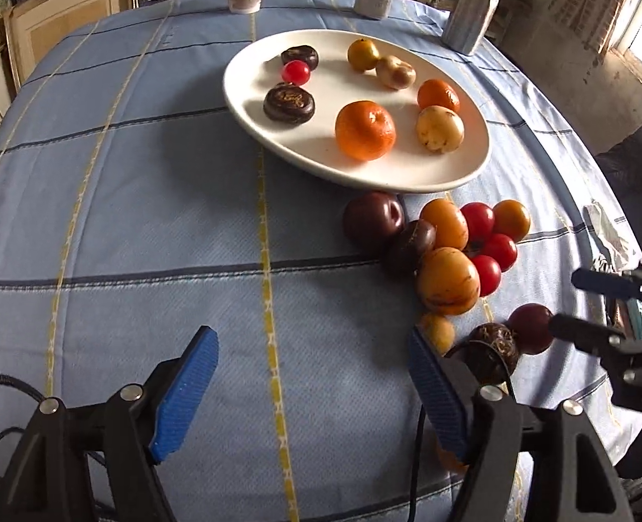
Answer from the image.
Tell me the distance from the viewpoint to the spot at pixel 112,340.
Looking through the camera, the spot at pixel 112,340 is about 6.3 in away.
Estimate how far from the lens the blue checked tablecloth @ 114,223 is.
The picture puts the blue checked tablecloth @ 114,223 at a depth of 7.6 in.
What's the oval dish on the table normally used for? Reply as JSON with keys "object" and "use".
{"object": "plate", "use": "holding or serving food"}
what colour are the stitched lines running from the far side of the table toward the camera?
yellow
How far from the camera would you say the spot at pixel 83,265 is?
Relative to the camera, the spot at pixel 83,265 sits at a depth of 6.9 in.
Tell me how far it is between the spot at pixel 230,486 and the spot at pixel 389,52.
The segment joining the spot at pixel 230,486 and the spot at pixel 389,52 has a length of 17.3 in.
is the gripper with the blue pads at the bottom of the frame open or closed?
open
